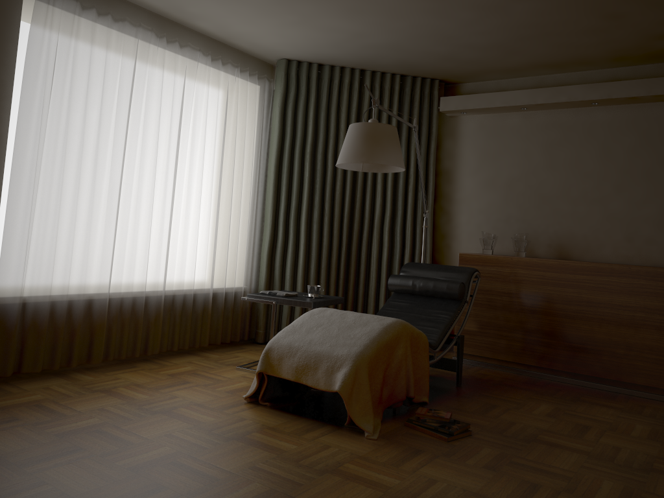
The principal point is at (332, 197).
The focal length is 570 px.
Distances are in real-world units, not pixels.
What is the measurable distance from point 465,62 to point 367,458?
3.34 m

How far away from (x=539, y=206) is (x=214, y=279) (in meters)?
2.78

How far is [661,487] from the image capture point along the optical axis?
94.0 inches

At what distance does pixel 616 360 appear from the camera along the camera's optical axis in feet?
13.2

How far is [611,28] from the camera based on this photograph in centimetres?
384

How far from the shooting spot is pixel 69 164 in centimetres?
354

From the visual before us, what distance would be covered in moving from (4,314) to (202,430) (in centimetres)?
141

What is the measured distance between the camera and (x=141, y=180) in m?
3.94

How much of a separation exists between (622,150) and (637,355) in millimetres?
1591

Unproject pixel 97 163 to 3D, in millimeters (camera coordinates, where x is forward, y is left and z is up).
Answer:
(3664, 1500, 220)

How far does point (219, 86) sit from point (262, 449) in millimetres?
2894

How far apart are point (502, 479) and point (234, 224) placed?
9.69 feet

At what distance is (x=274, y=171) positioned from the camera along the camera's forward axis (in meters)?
4.94

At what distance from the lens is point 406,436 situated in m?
2.80

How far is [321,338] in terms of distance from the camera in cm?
308

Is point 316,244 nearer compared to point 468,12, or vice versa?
point 468,12

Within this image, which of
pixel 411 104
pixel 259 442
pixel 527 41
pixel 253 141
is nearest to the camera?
pixel 259 442

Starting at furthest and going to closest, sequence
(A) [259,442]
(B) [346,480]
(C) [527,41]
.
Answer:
(C) [527,41] > (A) [259,442] > (B) [346,480]

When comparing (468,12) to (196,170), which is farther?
(196,170)

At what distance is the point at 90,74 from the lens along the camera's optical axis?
3.63 metres

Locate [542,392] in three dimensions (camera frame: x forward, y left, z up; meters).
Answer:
(3.88, -1.43, -1.32)

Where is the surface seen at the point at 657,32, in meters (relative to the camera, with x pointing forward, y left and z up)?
(3.86, -2.20, 1.11)
